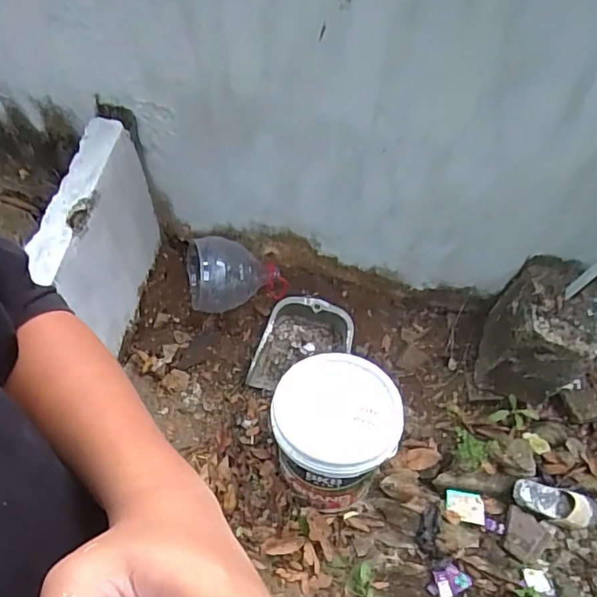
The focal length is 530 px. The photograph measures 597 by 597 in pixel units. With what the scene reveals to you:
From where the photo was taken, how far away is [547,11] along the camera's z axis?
1133 millimetres

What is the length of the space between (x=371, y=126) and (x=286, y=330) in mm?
684

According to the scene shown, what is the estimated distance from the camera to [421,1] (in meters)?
1.157

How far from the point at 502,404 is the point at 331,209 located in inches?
30.61

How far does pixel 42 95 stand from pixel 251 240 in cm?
76.4

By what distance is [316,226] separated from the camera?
5.741ft

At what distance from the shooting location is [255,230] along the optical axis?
183.7cm

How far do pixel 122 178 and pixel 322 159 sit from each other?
56.6 centimetres

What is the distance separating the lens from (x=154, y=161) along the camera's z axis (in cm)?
167.5

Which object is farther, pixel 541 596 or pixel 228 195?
pixel 228 195

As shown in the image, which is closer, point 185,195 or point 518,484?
point 518,484

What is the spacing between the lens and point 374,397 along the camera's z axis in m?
1.320

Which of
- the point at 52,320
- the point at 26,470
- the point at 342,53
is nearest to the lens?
the point at 26,470

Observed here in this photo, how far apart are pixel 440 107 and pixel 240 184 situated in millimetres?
617

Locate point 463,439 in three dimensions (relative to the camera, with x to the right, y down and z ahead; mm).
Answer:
(488, 429, 1629)

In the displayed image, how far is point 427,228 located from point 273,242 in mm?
499

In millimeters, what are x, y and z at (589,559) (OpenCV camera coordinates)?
(795, 725, 1490)

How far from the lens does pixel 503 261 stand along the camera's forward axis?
5.503 ft

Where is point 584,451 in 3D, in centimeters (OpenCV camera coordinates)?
(83.1, 45.9, 163.0)

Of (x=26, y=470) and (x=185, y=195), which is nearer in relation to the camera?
(x=26, y=470)

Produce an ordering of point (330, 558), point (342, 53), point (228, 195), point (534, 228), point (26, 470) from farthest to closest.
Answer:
point (228, 195)
point (534, 228)
point (330, 558)
point (342, 53)
point (26, 470)

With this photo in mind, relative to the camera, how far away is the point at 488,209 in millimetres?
1559

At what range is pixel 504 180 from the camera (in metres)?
1.472
